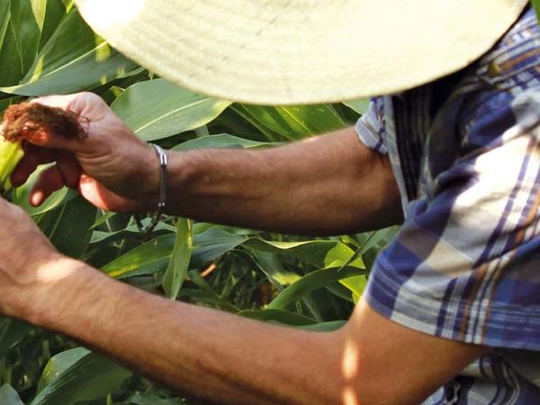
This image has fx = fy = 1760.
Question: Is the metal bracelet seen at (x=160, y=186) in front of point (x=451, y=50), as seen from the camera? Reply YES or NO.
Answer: NO

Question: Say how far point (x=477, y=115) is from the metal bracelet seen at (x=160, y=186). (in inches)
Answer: 15.3 inches

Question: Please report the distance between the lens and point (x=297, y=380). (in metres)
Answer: 1.311 metres

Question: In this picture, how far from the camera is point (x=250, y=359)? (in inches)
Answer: 52.1 inches

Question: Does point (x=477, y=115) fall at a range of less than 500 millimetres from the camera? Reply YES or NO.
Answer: NO

